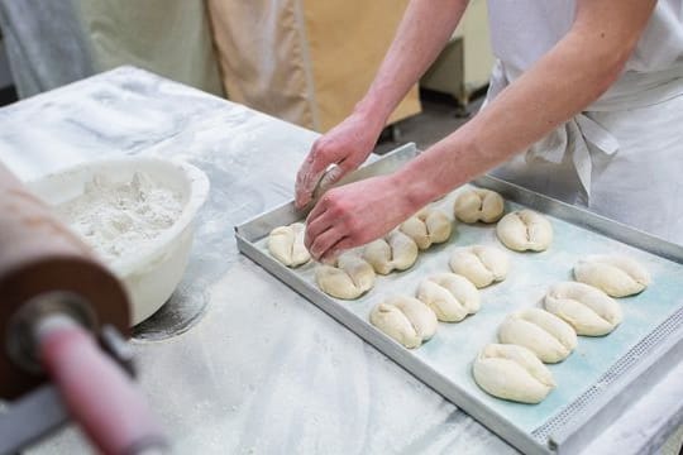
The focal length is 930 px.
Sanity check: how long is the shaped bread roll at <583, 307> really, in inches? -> That's around 4.0 in.
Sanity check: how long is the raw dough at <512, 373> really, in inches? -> That's around 4.0 in.
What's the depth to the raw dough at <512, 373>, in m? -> I'd say 1.121 m.
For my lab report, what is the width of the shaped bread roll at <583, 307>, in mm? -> That'd be about 62 mm.
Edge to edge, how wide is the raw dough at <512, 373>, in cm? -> Approximately 6.7 cm.
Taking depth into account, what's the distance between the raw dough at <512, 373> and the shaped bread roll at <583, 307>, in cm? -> Straight line: 16.9 cm.
